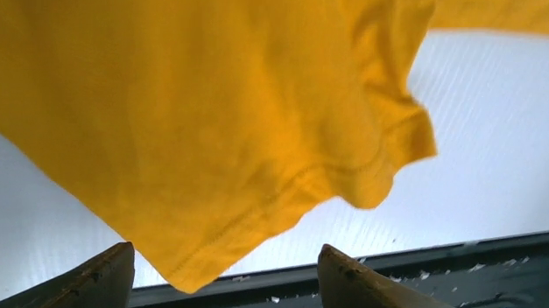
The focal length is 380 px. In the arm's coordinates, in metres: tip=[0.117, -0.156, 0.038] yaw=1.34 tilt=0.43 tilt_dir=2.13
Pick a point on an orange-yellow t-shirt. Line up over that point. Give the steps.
Orange-yellow t-shirt: pixel (188, 116)
Spot straight below the gripper: (201, 203)
Gap right in the image ≈ -0.005 m
Gap up in the image ≈ 0.042 m
Image right, in the arm's axes = (cos(yaw), sin(yaw)) = (cos(1.34), sin(1.34)) = (0.229, 0.973)
Image up, in the arm's axes = (-sin(yaw), cos(yaw)) = (-0.973, 0.229)
Move = gap right × image right + gap up × image up = -0.005 × (0.229, 0.973) + 0.042 × (-0.973, 0.229) = (-0.042, 0.005) m
Goal = tip + move = (0.117, -0.156) + (-0.042, 0.005) = (0.075, -0.151) m
Length of the move = √((-0.042)² + 0.005²) = 0.042 m
Already lined up (within 0.02 m)? 0.042 ≥ 0.02, so no
